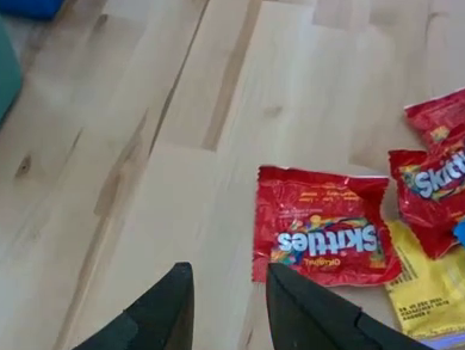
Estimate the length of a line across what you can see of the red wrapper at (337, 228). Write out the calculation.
Physical size ≈ 7.7 cm
Edge pixels: (255, 223), (388, 232)
Size in pixels = √((388 − 255)² + (232 − 223)²) = 133 px
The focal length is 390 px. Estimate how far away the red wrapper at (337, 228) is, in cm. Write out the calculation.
Depth = focal length × physical size ÷ size in pixels = 390 × 7.7 ÷ 133 = 22.6 cm
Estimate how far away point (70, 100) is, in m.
0.290
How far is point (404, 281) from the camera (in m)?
0.212
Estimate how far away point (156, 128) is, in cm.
27.5
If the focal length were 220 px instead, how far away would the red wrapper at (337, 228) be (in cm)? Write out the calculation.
Depth = focal length × physical size ÷ size in pixels = 220 × 7.7 ÷ 133 = 12.7 cm
